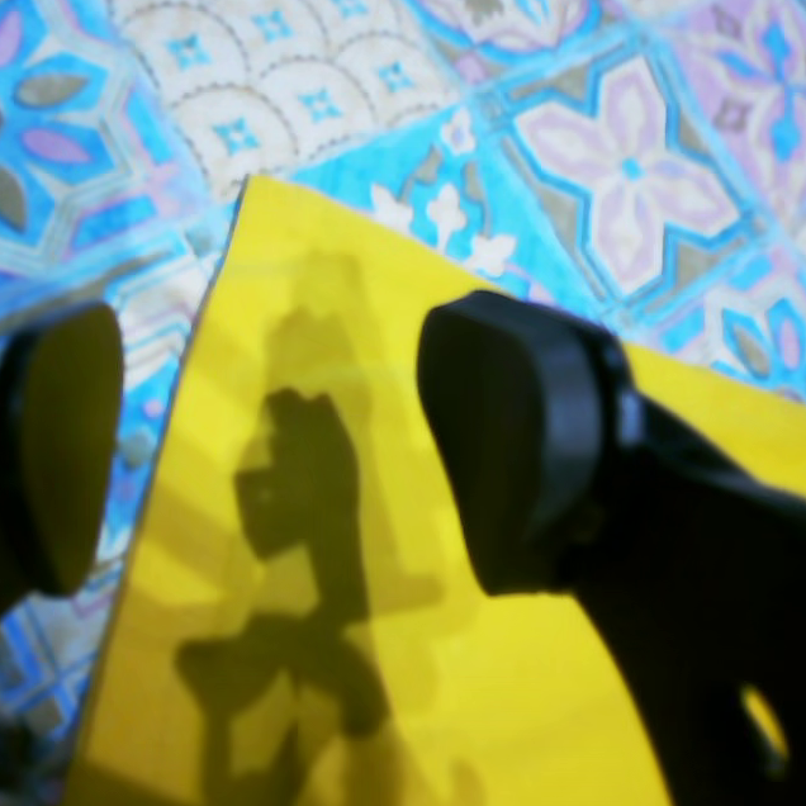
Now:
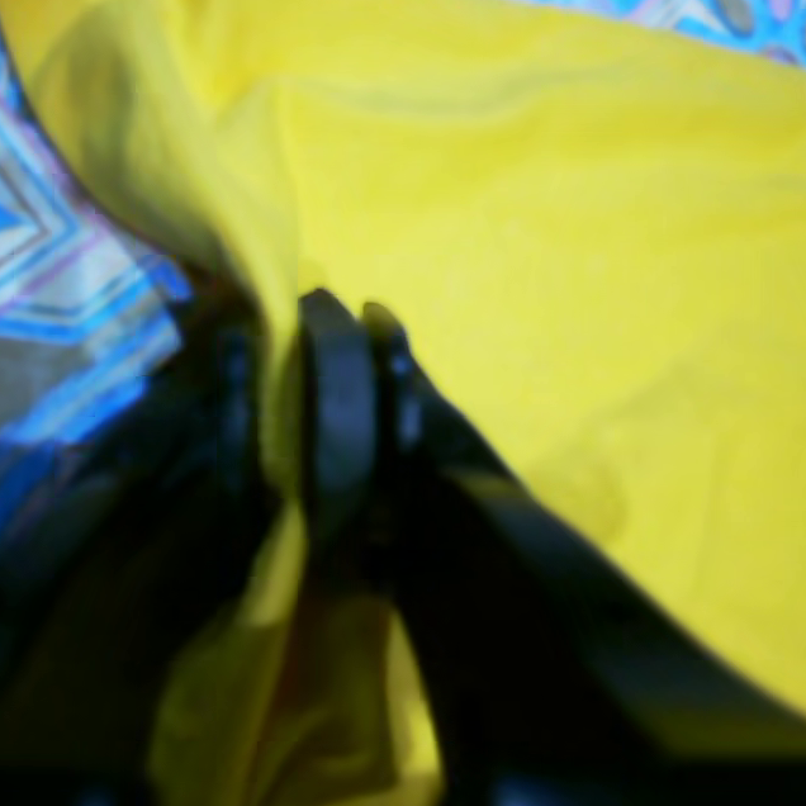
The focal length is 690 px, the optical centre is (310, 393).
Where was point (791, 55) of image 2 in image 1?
[798, 396]
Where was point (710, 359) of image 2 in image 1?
hidden
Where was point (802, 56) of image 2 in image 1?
out of view
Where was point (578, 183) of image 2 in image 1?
hidden
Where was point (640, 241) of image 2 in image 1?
hidden
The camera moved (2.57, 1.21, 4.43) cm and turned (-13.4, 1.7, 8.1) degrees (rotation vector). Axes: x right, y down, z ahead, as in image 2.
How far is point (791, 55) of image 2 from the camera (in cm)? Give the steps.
Same point in image 1: (798, 396)
Lens distortion: small
Without the rotation = (798, 396) rotated by (13.4, -1.7, -8.1) degrees = (770, 164)
Disparity in y = 164 - 55 = 109 px
Pixels from centre = 164 - 393 = -229 px
Depth = (focal length * move down - pixels from centre * move ahead) / disparity = (690 * 1.21 - (-229) * 4.43) / 109 = (834.9 - (-1014.47)) / 109 = 1849.37 / 109 = 17.0 cm
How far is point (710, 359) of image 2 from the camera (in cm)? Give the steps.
Same point in image 1: hidden, so can't triangulate
Depth by eye ~ 13.9 cm
